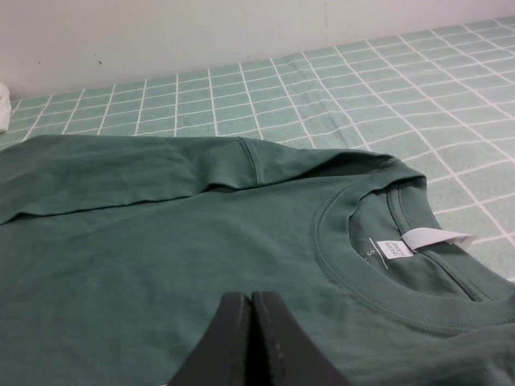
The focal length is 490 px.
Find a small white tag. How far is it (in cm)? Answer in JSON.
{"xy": [395, 248], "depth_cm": 34.5}
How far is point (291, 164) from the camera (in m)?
0.44
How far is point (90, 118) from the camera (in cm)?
64.5
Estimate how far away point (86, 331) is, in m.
0.33
